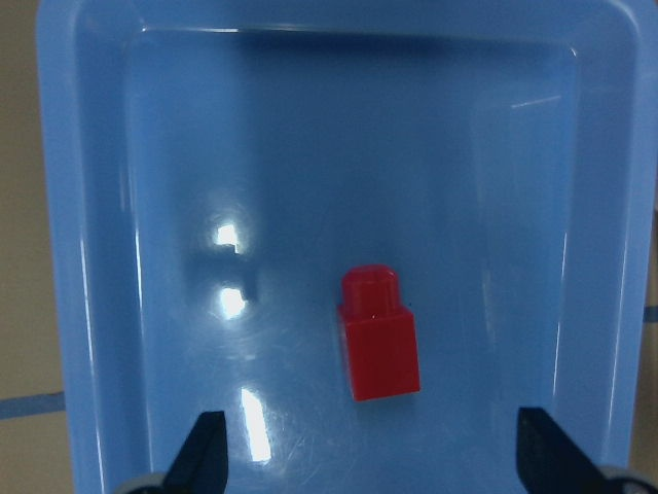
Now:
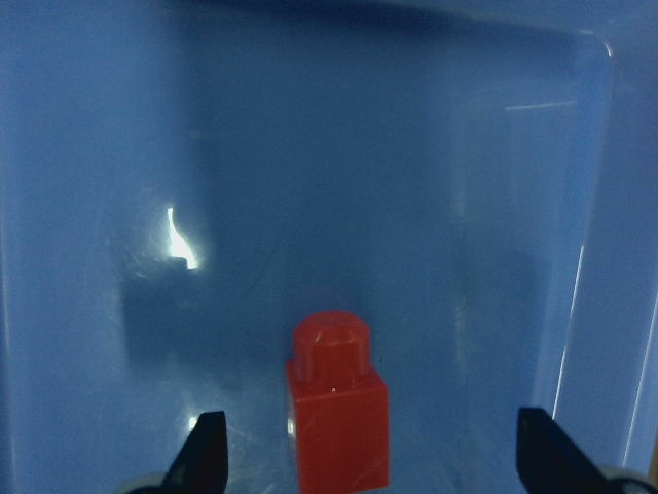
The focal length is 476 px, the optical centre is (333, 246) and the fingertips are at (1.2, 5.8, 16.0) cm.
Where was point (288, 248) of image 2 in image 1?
[333, 220]
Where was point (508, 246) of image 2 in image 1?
[512, 220]
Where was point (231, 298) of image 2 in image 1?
[293, 259]
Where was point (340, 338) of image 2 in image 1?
[375, 279]
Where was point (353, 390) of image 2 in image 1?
[387, 317]
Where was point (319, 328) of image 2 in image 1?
[359, 274]
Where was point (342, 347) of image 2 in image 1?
[376, 285]
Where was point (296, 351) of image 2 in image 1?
[343, 292]
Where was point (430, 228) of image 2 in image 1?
[446, 206]
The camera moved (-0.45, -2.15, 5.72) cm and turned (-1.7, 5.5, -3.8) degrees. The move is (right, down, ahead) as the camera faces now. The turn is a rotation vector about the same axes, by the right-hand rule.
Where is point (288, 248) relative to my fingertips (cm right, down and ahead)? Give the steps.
Same point in image 1: (333, 220)
Lens distortion: small
Corrected for the turn = (333, 220) rotated by (1.7, -5.5, 3.8) degrees = (289, 204)
Shift in y = 204 - 248 = -44 px
Pixels from centre = 204 - 246 = -42 px
Depth = (focal length * move down - pixels from centre * move ahead) / shift = (476 * (-2.15) - (-42) * 5.72) / (-44) = (-1023.4 - (-240.24)) / (-44) = -783.16 / (-44) = 17.8 cm
Right of the camera = (x - centre x) * depth / focal length = (288 - 333) * 17.8 / 476 = -1.7 cm
Down from the camera = (y - centre y) * depth / focal length = (248 - 246) * 17.8 / 476 = 0.1 cm
From the fingertips = (right, down, depth) - fingertips = (-1.7, 0.1, 17.8) - (1.2, 5.8, 16.0) = (-2.9, -5.7, 1.8) cm
Would closing now pinch that exact spot? no
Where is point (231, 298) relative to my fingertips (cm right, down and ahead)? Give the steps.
Same point in image 1: (293, 259)
Lens distortion: small
Corrected for the turn = (293, 259) rotated by (1.7, -5.5, 3.8) degrees = (246, 241)
Shift in y = 241 - 298 = -57 px
Pixels from centre = 241 - 246 = -5 px
Depth = (focal length * move down - pixels from centre * move ahead) / shift = (476 * (-2.15) - (-5) * 5.72) / (-57) = (-1023.4 - (-28.6)) / (-57) = -994.8 / (-57) = 17.5 cm
Right of the camera = (x - centre x) * depth / focal length = (231 - 333) * 17.5 / 476 = -3.8 cm
Down from the camera = (y - centre y) * depth / focal length = (298 - 246) * 17.5 / 476 = 1.9 cm
From the fingertips = (right, down, depth) - fingertips = (-3.8, 1.9, 17.5) - (1.2, 5.8, 16.0) = (-5.0, -3.9, 1.5) cm
Would closing now pinch that exact spot? no
